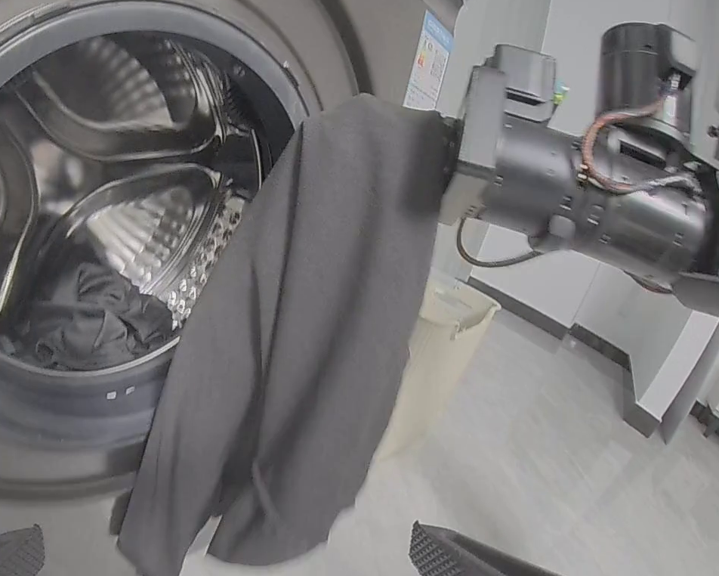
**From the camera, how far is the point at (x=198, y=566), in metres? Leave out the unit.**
0.442

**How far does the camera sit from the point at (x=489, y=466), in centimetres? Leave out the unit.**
95.6

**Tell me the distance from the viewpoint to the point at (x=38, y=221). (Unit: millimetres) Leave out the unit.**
365

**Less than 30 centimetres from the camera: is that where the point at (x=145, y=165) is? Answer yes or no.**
No.

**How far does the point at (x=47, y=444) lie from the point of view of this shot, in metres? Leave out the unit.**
0.214

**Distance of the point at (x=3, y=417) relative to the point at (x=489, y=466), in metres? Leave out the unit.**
1.027

